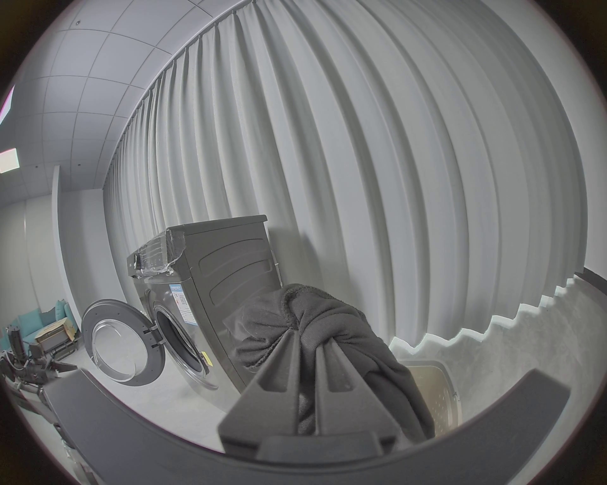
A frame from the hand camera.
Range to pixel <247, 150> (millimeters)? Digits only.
800
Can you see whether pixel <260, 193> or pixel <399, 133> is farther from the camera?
pixel <260, 193>
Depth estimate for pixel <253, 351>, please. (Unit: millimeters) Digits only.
93
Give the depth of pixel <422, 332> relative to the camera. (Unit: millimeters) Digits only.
662
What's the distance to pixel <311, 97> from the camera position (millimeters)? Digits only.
629
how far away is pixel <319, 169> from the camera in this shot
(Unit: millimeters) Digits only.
733
